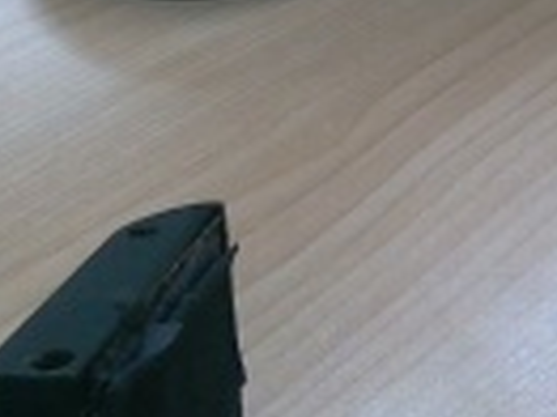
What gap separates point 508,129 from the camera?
0.856 feet

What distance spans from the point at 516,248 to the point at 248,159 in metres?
0.078

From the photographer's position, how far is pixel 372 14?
0.297m

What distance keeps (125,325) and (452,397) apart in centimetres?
14.2

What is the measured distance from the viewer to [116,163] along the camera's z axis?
0.881ft

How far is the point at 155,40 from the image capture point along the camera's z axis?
11.74 inches

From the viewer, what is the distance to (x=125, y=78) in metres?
0.289

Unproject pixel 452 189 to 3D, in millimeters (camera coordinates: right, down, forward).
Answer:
(48, -5, 250)

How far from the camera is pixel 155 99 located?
0.283 m

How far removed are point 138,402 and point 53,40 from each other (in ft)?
0.774

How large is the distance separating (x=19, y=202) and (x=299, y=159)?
7.4 centimetres

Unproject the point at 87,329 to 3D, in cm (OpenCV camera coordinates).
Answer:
(-1.6, 1.0, 8.3)

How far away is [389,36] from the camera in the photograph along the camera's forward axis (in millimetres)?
290

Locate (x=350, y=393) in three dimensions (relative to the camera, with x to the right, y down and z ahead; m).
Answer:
(0.017, 0.043, 0.216)

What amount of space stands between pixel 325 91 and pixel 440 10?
0.050 metres

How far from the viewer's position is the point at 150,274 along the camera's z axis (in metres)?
0.092

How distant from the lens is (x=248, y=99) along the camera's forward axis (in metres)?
0.279

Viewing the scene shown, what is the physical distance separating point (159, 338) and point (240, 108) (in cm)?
19.4
